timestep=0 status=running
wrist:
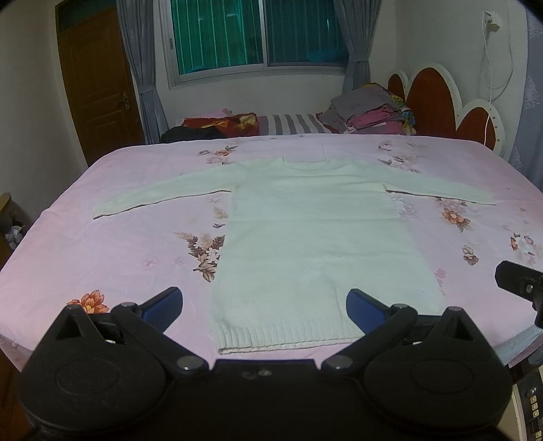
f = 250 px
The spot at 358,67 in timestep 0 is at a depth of 179.5 centimeters.
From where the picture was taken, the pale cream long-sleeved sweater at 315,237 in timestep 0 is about 45.2 centimeters away.
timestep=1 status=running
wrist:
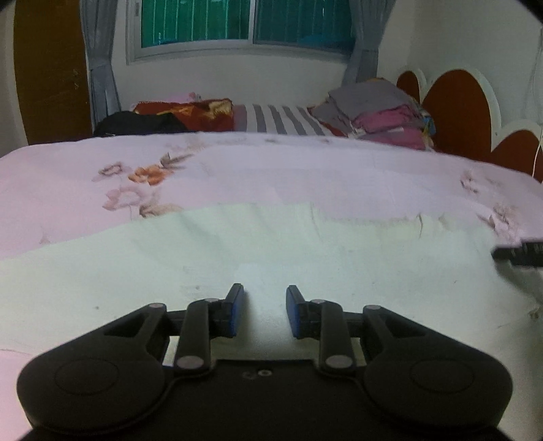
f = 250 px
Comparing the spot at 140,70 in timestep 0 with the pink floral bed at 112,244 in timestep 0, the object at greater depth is the spot at 140,70 in timestep 0.
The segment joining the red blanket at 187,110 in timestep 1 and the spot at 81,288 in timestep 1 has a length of 121.6 centimeters.
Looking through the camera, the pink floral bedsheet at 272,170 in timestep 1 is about 31.9 centimeters away.
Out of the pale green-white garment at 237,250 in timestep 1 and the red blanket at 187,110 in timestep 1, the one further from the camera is the red blanket.
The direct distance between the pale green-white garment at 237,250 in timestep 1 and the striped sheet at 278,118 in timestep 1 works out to 137.2 centimeters.
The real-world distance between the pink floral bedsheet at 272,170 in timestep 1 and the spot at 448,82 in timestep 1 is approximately 150.9 centimeters.
